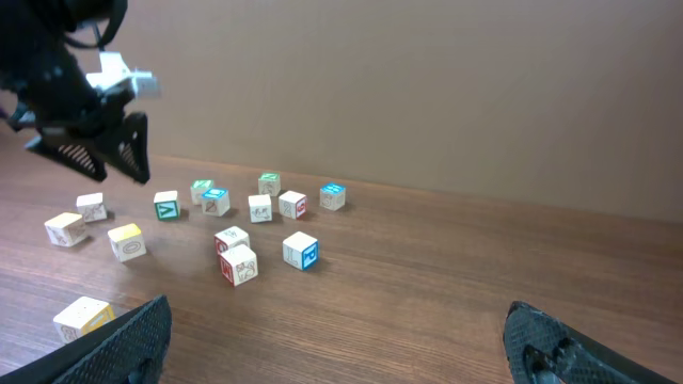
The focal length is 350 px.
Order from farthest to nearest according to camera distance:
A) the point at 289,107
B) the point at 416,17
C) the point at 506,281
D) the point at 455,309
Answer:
the point at 289,107 > the point at 416,17 > the point at 506,281 > the point at 455,309

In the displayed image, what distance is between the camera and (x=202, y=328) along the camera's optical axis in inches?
12.64

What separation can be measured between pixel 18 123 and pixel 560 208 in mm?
717

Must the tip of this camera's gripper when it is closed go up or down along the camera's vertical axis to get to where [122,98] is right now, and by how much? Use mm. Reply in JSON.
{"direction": "up", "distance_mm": 124}

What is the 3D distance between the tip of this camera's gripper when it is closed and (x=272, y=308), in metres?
0.27

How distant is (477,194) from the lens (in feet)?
1.98

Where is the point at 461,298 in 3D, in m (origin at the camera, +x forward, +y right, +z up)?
(0.368, 0.131, -0.115)

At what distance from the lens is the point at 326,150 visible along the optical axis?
2.111ft

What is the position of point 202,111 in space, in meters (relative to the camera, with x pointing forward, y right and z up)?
(0.675, -0.266, 0.155)

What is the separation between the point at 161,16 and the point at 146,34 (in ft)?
0.17

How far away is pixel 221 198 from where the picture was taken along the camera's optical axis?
505 millimetres

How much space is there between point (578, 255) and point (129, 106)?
0.83 meters

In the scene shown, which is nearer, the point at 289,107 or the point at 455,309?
the point at 455,309

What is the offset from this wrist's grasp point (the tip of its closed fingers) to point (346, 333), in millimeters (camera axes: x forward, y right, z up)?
(227, 8, -98)

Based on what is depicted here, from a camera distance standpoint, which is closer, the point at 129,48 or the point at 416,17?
the point at 416,17

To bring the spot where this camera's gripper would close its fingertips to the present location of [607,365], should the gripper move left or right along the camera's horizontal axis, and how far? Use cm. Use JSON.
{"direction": "right", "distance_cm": 4.8}

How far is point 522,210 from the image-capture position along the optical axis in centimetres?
55.5

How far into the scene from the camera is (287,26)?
568 millimetres

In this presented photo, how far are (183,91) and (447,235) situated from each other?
1.808ft

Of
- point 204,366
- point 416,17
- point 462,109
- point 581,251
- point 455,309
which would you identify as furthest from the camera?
point 462,109

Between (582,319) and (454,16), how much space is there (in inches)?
16.65

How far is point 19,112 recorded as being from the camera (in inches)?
12.58

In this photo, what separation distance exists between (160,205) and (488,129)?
51.2cm

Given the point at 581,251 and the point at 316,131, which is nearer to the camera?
the point at 581,251

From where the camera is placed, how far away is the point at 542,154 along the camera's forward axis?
0.55 m

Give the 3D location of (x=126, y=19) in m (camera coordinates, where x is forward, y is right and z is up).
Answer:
(0.633, -0.391, 0.316)

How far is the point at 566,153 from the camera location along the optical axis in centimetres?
54.0
